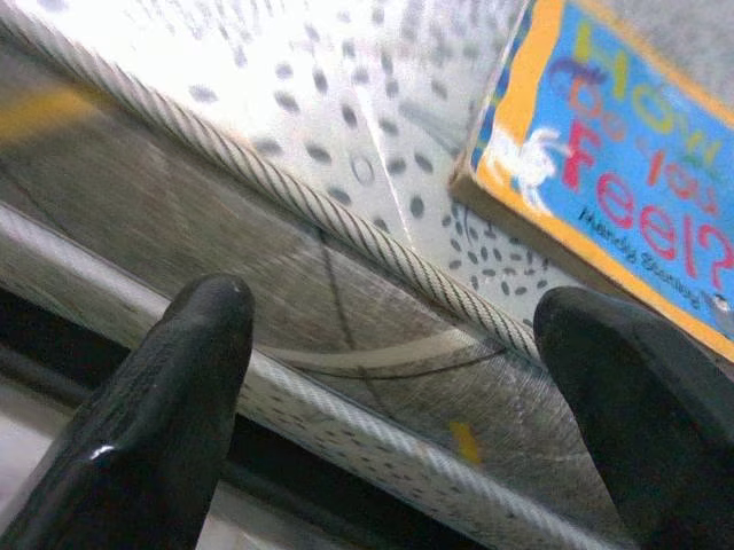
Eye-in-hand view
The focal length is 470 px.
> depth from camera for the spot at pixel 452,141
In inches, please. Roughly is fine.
It's 7 in away.
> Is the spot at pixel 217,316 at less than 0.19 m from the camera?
Yes
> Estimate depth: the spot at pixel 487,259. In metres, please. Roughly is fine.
The camera is 0.17 m from the spot at pixel 487,259.
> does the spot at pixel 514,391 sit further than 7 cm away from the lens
Yes
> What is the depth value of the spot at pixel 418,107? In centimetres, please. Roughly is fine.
I'd estimate 19 cm.
